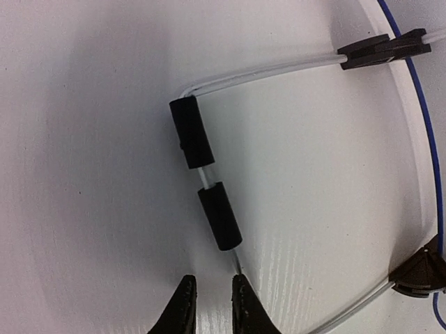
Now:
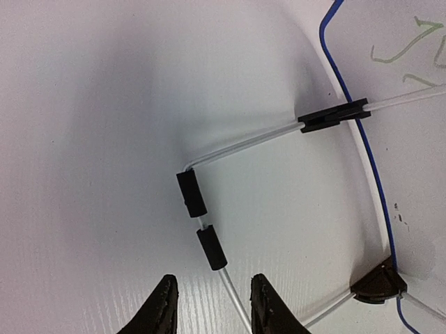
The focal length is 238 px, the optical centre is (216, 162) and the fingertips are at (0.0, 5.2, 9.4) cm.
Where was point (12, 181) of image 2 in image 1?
out of view
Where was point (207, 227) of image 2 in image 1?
[214, 185]
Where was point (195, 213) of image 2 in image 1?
[195, 162]
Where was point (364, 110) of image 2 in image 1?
[423, 43]
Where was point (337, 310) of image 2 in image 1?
[372, 304]
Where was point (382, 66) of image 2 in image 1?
out of view
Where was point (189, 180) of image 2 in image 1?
[187, 111]
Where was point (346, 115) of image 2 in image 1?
[401, 46]
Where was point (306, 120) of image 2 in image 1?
[348, 52]
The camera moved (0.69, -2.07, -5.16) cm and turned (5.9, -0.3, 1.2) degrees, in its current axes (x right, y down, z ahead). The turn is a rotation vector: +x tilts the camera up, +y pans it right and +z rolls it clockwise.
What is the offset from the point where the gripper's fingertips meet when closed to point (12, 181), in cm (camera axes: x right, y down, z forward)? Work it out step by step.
Match in image 1: out of view, so can't triangulate
Estimated depth ≈ 12.1 cm
Right of the camera ≈ -14.1 cm
Down from the camera ≈ 1.3 cm
From the fingertips = (right, down, depth) − fingertips = (-14.1, 1.3, 12.1) − (0.0, 5.2, 9.4) = (-14.1, -3.9, 2.7) cm
Between the fingers? no
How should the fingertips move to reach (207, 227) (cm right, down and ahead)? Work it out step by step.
Match in image 1: (214, 185)
Lens distortion: too large to triangulate
Estimated depth ≈ 13.7 cm
Right of the camera ≈ -0.6 cm
Down from the camera ≈ 3.9 cm
From the fingertips = (right, down, depth) − fingertips = (-0.6, 3.9, 13.7) − (0.0, 5.2, 9.4) = (-0.6, -1.3, 4.3) cm
Between the fingers? no
